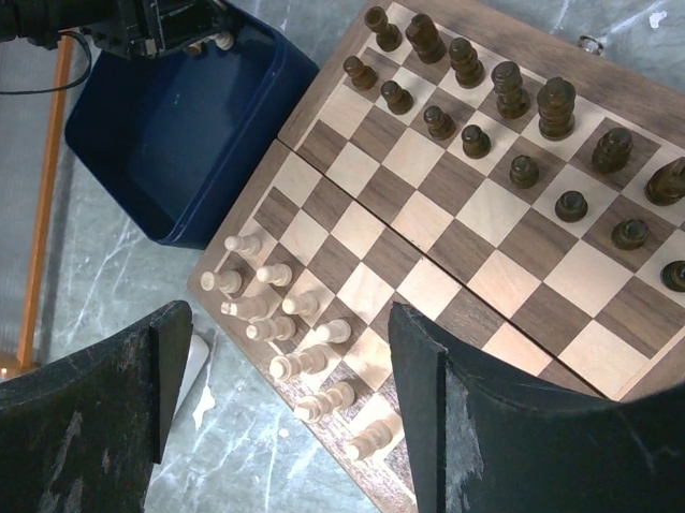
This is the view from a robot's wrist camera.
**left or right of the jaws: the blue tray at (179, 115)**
Pretty sure it's left.

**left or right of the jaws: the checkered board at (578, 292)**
Pretty sure it's right.

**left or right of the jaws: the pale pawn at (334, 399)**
Pretty sure it's right.

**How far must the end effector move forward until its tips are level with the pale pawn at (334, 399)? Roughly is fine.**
4 cm forward.

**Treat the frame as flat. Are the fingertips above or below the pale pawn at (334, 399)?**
The fingertips appear above the pale pawn at (334, 399) in the frame.

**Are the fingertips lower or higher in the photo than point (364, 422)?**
In the photo, the fingertips appear higher than point (364, 422).

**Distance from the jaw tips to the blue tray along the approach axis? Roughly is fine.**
Close to 30 cm.

